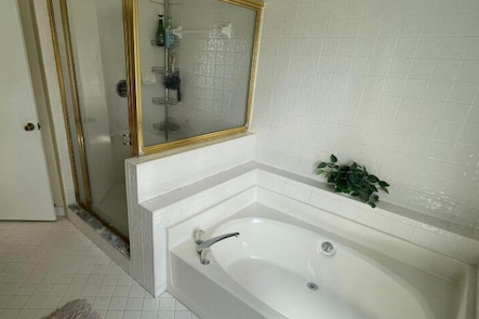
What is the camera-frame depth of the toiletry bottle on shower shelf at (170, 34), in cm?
186.7
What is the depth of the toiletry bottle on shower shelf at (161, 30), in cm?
176.7
